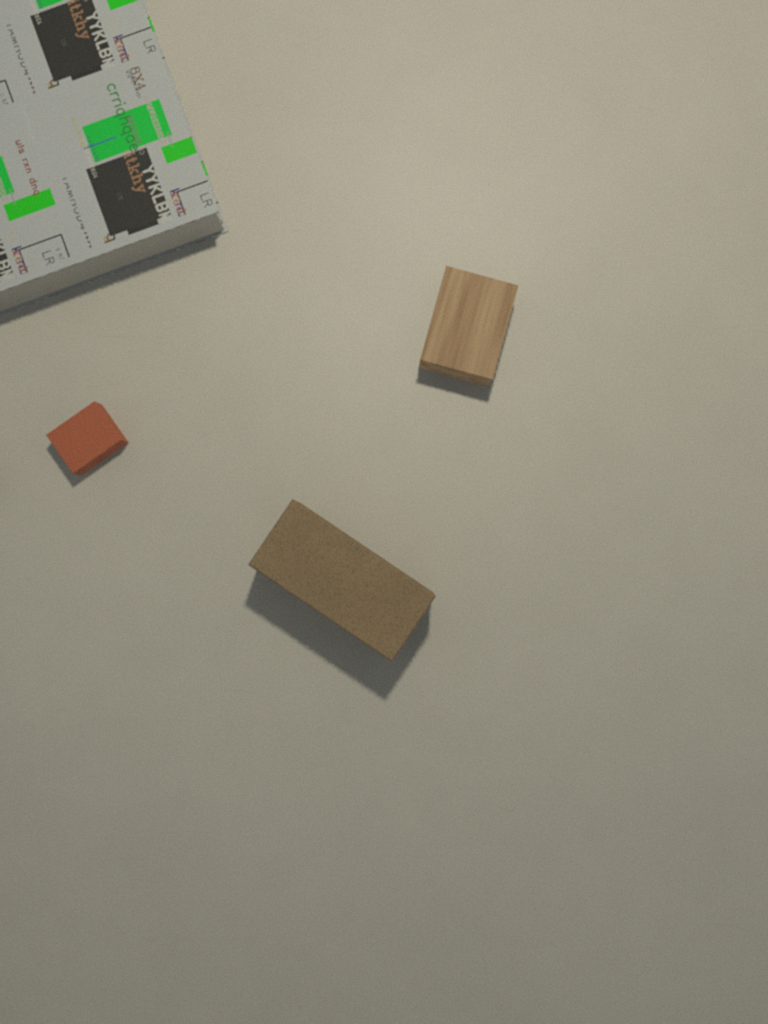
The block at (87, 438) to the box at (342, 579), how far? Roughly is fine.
15 centimeters
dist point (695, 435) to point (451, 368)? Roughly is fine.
13 centimeters
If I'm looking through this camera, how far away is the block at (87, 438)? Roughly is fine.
41 centimeters
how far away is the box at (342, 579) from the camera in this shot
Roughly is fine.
39 centimeters
